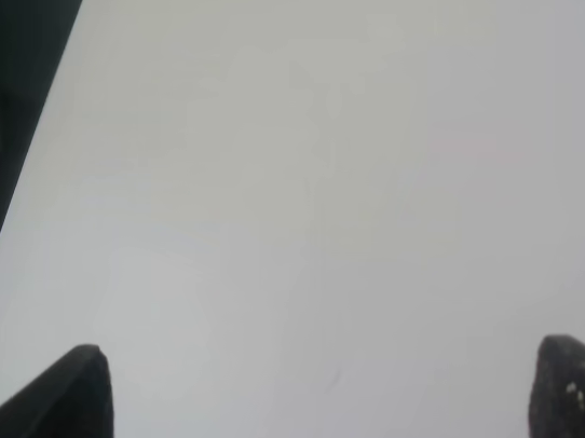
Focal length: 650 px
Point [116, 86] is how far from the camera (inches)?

18.2 in

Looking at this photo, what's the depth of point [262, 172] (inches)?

16.6 in

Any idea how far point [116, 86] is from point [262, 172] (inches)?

5.1 in

